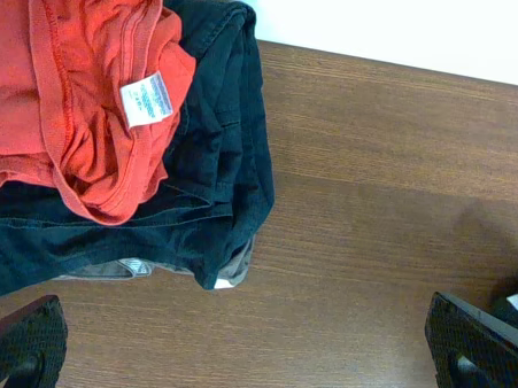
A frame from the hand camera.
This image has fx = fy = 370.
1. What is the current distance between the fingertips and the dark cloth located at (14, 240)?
About 11.0 inches from the dark cloth located at (14, 240).
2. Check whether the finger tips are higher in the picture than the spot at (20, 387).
Yes.
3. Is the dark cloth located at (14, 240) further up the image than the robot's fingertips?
Yes.
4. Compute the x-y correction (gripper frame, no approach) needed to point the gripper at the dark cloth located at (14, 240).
The in-plane displacement from the gripper axis to the dark cloth located at (14, 240) amounts to 7.5 inches to the left and 4.0 inches down.
